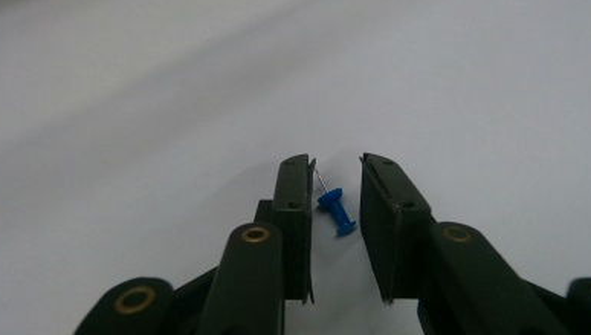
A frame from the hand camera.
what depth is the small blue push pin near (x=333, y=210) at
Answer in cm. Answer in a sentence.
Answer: In this image, the depth of the small blue push pin near (x=333, y=210) is roughly 10.7 centimeters.
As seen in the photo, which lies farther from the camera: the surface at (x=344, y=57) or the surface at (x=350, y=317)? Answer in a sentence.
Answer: Between the surface at (x=344, y=57) and the surface at (x=350, y=317), the greater distance from the camera belongs to the surface at (x=344, y=57).
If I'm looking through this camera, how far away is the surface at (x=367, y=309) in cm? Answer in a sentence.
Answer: The distance between the lens and the surface at (x=367, y=309) is 10.0 centimeters.
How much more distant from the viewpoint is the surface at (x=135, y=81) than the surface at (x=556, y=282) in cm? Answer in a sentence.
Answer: The additional distance from the camera to the surface at (x=135, y=81), beyond the surface at (x=556, y=282), is 3.6 centimeters.
